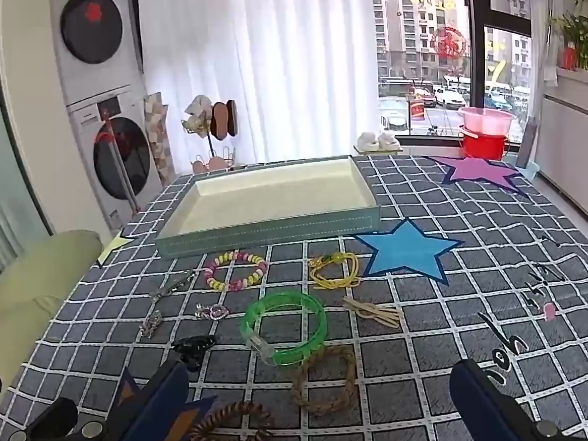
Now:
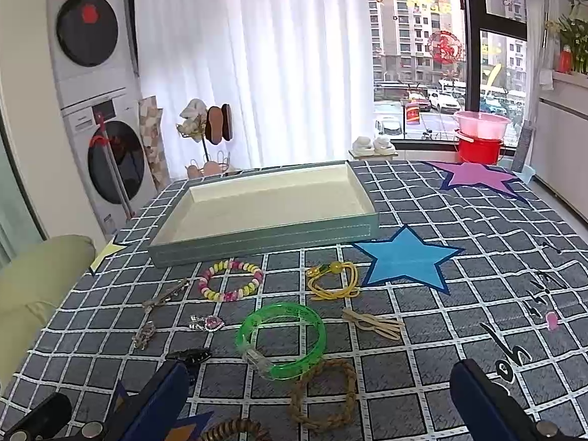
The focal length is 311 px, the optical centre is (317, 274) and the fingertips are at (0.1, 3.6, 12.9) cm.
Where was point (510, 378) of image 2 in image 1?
[506, 366]
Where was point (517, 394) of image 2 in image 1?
[513, 382]
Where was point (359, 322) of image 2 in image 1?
[359, 311]
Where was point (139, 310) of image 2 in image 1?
[146, 300]
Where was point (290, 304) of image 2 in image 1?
[293, 293]
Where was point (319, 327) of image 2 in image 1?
[320, 315]
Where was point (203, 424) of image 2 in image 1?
[208, 407]
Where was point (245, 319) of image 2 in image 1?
[249, 308]
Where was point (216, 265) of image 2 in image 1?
[221, 257]
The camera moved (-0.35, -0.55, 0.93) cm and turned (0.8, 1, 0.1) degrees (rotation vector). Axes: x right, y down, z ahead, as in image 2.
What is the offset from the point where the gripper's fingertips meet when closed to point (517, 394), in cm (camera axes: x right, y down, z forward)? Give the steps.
Match in image 1: (513, 382)
Lens distortion: too large to triangulate
Estimated depth ≈ 18.9 cm
Right of the camera ≈ 15.3 cm
Down from the camera ≈ 9.2 cm
Offset = (right, down, depth) - fingertips = (15.3, 9.2, 18.9) - (0.1, 3.6, 12.9) = (15.2, 5.6, 6.0) cm
Between the fingers? no
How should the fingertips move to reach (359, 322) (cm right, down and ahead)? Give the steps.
Match in image 1: (359, 311)
Lens distortion: small
Corrected for the turn = (359, 311) rotated by (-0.8, -1, -0.1) degrees = (354, 315)
Shift in y = 315 - 322 = -7 px, too small to triangulate
Estimated depth ≈ 26.8 cm
Right of the camera = (x - centre x) * depth / focal length = (359 - 317) * 26.8 / 311 = 3.6 cm
Down from the camera = (y - centre y) * depth / focal length = (322 - 274) * 26.8 / 311 = 4.1 cm
Offset = (right, down, depth) - fingertips = (3.6, 4.1, 26.8) - (0.1, 3.6, 12.9) = (3.5, 0.5, 13.9) cm
Between the fingers? no
